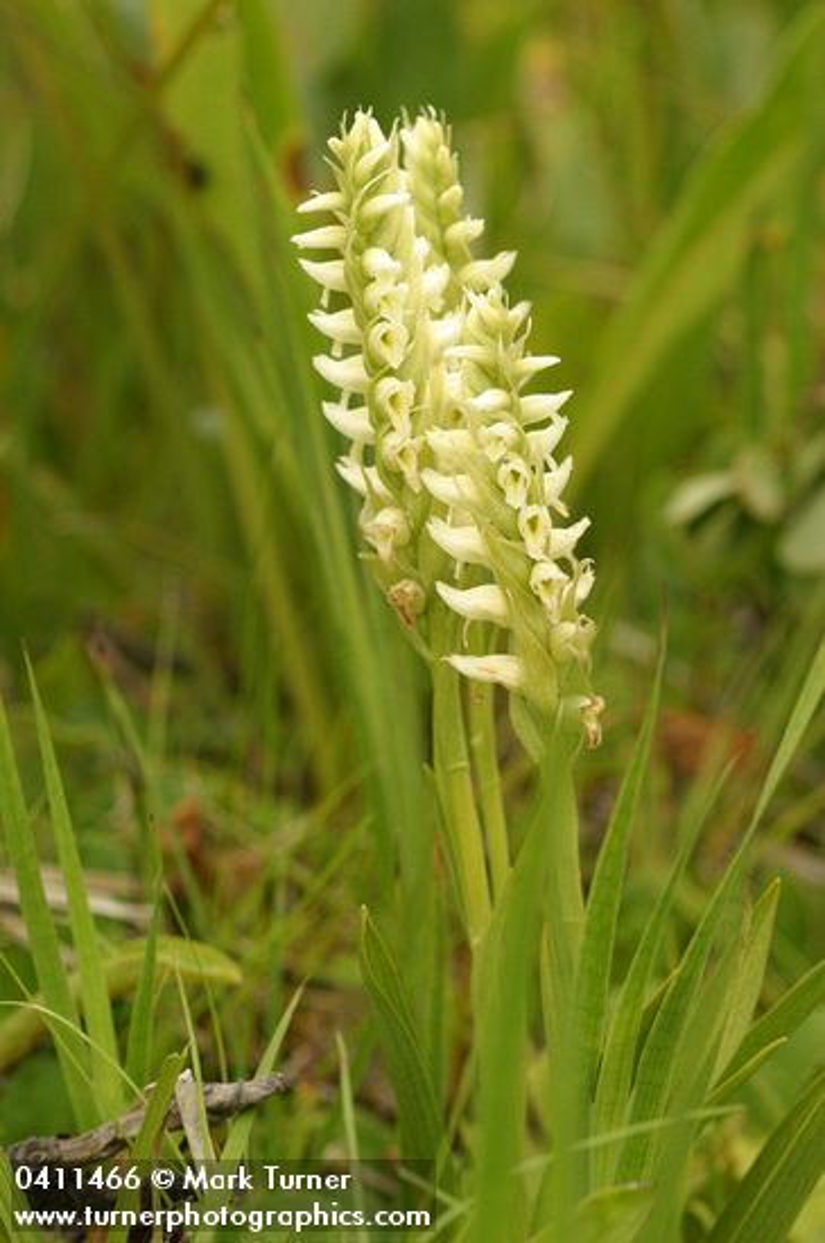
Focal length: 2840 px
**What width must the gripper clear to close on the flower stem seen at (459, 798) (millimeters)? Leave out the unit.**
5

